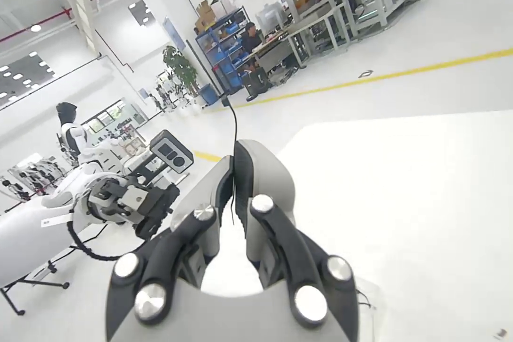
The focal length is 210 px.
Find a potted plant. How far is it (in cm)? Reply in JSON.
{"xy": [182, 68], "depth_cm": 572.7}
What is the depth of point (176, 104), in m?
6.538
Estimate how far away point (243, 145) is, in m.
0.111
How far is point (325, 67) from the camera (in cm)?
329.8
